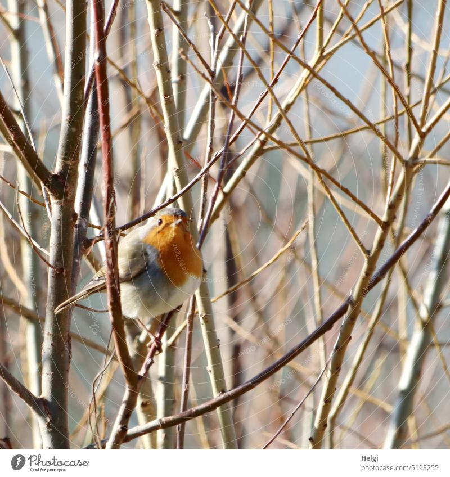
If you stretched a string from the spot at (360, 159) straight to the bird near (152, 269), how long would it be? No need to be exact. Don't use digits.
Twelve inches

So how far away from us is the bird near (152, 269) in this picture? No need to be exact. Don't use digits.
Twenty-six inches

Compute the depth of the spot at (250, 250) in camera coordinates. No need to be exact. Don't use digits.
Thirty-three inches

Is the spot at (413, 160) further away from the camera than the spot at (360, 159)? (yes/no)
No

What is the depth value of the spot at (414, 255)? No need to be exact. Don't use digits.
Thirty inches

